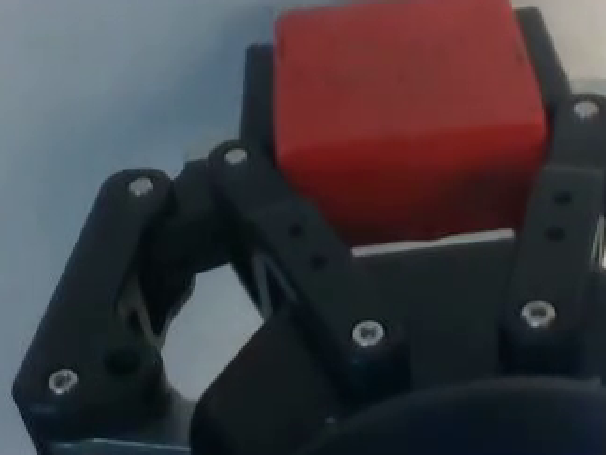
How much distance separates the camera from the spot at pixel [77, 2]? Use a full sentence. The camera sees the spot at pixel [77, 2] at a depth of 10.7 inches.
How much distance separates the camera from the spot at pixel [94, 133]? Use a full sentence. The camera sees the spot at pixel [94, 133] at a depth of 11.7 inches.
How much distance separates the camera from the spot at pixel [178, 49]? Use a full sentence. The camera sees the spot at pixel [178, 49] at a depth of 11.0 inches.
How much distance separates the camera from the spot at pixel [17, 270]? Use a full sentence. The camera sees the spot at pixel [17, 270] at a depth of 13.0 inches.
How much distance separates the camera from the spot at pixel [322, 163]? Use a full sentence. The camera sees the spot at pixel [322, 163] at a depth of 7.4 inches.
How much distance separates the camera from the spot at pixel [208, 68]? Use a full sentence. The camera sees the spot at pixel [208, 68] at a depth of 11.1 inches.
